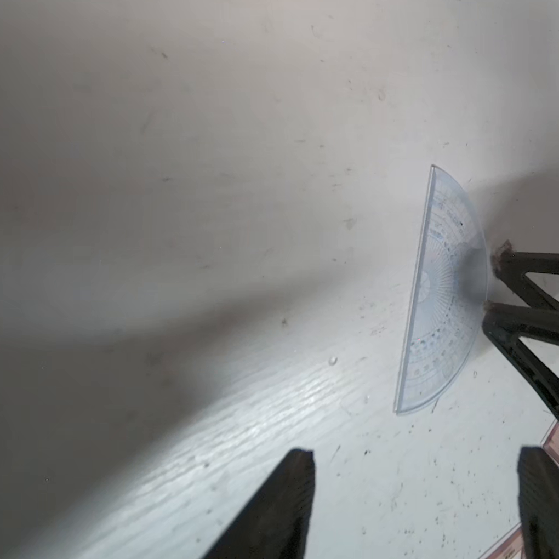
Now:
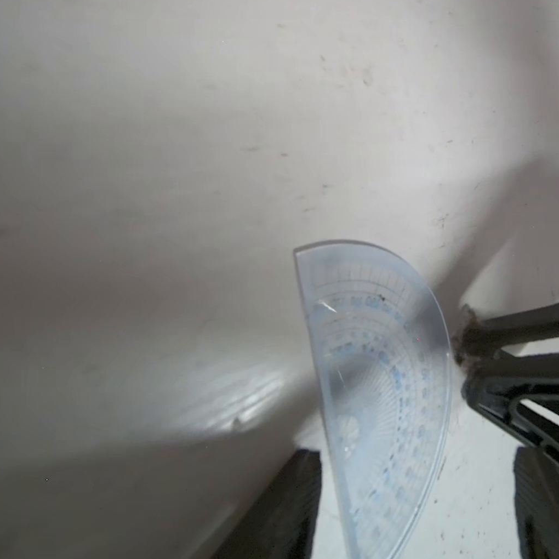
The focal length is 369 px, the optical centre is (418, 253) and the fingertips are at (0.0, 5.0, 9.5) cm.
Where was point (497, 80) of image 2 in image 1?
[490, 96]
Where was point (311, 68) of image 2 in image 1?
[341, 88]
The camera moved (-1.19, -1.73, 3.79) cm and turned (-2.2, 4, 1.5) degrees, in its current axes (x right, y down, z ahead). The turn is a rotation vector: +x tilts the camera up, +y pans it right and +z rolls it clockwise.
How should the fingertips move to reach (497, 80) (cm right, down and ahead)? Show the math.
Same point in image 1: (490, 96)
Lens distortion: small
With the camera's turn undone = (490, 96) rotated by (2.2, -4, -1.5) degrees = (460, 79)
Parallax in x = 460 − 497 = -37 px
Pixels from centre = 460 − 418 = 42 px
Depth = (focal length × move right − pixels from centre × move ahead) ÷ parallax = (369 × (-1.19) − 42 × 3.79) ÷ (-37) = (-439.11 − 159.18) ÷ (-37) = -598.29 ÷ (-37) = 16.2 cm
Right of the camera ≈ 3.5 cm
Down from the camera ≈ -7.1 cm
Offset = (right, down, depth) − fingertips = (3.5, -7.1, 16.2) − (0.0, 5.0, 9.5) = (3.5, -12.1, 6.7) cm
Would closing now pinch that exact spot? no
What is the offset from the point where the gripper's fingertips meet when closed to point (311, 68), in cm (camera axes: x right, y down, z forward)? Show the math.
Same point in image 1: (341, 88)
Lens distortion: small
With the camera's turn undone = (341, 88) rotated by (2.2, -4, -1.5) degrees = (307, 70)
Parallax in x = 307 − 311 = -4 px, too small to triangulate
Depth by eye ≈ 9.0 cm
Right of the camera ≈ -2.6 cm
Down from the camera ≈ -4.2 cm
Offset = (right, down, depth) − fingertips = (-2.6, -4.2, 9.0) − (0.0, 5.0, 9.5) = (-2.6, -9.2, -0.5) cm
Would closing now pinch that exact spot? no
